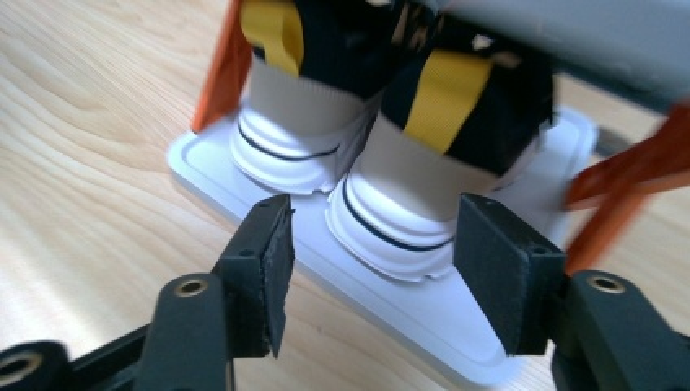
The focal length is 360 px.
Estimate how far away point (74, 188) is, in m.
0.22
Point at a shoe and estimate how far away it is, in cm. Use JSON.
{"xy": [453, 142], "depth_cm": 14.6}
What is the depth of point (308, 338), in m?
0.18
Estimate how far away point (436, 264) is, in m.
0.19
